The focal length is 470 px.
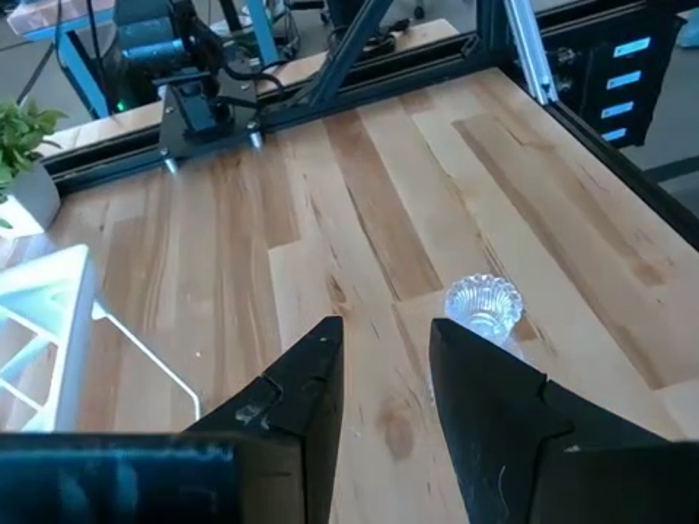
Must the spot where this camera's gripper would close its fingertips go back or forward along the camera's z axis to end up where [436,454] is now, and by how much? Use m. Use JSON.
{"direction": "forward", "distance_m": 0.175}

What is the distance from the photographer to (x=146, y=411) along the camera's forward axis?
1.128ft

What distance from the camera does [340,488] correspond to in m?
0.281

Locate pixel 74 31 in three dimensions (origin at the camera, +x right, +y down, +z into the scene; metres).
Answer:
(-0.829, -0.697, 1.408)

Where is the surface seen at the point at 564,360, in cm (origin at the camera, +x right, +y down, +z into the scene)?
(14.1, 6.5, 30.9)

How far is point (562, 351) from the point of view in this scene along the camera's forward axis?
1.029 ft

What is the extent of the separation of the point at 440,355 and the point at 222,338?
31.0 centimetres

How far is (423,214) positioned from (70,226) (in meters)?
0.395

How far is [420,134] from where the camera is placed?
519 mm

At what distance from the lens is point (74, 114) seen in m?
2.791

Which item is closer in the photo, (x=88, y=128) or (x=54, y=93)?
(x=88, y=128)

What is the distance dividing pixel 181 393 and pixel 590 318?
11.79 inches

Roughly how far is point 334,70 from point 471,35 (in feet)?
0.645

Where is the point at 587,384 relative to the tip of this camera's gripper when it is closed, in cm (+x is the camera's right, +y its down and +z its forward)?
(14.0, 5.7, 18.5)

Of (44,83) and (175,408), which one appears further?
(44,83)

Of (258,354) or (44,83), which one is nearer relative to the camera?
(258,354)

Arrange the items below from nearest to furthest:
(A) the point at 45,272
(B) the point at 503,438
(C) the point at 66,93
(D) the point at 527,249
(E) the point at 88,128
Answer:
(B) the point at 503,438 → (A) the point at 45,272 → (D) the point at 527,249 → (E) the point at 88,128 → (C) the point at 66,93

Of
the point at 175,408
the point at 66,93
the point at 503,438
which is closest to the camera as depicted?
the point at 503,438

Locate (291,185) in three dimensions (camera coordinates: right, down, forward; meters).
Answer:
(-0.061, -0.081, 0.501)

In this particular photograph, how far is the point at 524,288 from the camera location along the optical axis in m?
0.353

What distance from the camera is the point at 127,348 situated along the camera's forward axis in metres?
0.389

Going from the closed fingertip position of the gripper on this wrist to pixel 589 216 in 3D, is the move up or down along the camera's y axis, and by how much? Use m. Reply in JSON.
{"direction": "up", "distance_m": 0.058}

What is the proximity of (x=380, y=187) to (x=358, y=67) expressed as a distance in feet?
0.732

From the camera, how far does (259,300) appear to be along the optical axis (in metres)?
0.397

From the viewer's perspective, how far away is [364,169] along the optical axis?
494 millimetres

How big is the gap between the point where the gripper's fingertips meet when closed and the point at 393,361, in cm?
23.0

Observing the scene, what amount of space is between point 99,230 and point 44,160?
189 millimetres
